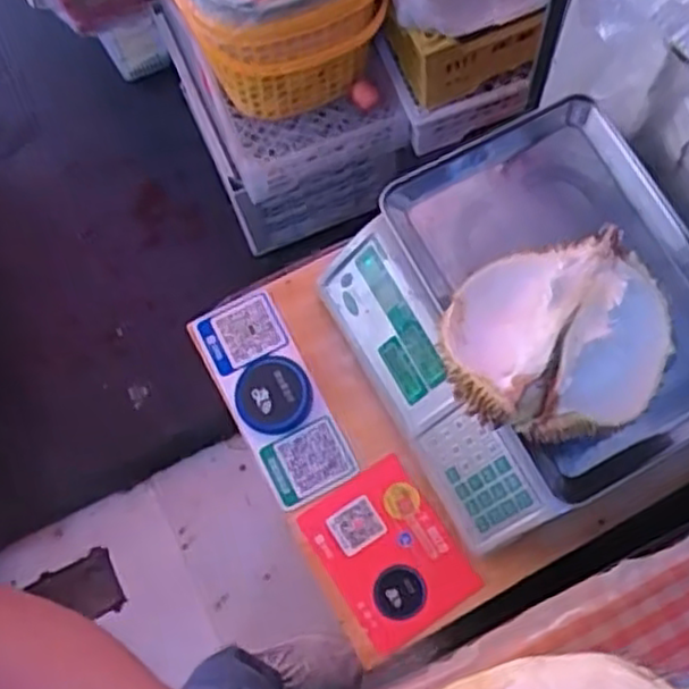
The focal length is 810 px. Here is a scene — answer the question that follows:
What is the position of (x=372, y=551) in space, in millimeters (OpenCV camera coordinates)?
(30, 205, 796)

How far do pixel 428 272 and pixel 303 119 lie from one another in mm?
622

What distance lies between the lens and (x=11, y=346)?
147.9cm

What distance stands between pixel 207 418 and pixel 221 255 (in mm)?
317

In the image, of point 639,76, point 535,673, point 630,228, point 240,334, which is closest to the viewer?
point 535,673

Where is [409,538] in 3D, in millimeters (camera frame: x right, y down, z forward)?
(65, 193, 792)

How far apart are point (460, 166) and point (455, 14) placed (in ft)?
1.488

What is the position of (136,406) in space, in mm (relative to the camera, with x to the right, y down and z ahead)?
(-367, 113, 1480)

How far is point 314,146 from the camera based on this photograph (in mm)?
1275

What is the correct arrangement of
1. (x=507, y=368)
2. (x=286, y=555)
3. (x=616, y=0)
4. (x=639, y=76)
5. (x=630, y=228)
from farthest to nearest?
1. (x=286, y=555)
2. (x=630, y=228)
3. (x=639, y=76)
4. (x=507, y=368)
5. (x=616, y=0)

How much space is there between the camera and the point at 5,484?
1.493 metres

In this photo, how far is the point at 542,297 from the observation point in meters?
0.625

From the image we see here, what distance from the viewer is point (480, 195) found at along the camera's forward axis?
0.766 meters

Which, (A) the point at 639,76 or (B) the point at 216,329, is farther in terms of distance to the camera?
(B) the point at 216,329

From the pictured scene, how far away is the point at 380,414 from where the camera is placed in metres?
0.829

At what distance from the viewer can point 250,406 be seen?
0.834 m

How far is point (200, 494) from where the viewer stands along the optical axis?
1512mm

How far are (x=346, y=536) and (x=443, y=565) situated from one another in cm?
10.0

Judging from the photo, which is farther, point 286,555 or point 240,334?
point 286,555

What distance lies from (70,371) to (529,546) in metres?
0.982

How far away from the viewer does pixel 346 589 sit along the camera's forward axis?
784 mm

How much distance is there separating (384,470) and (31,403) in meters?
0.896
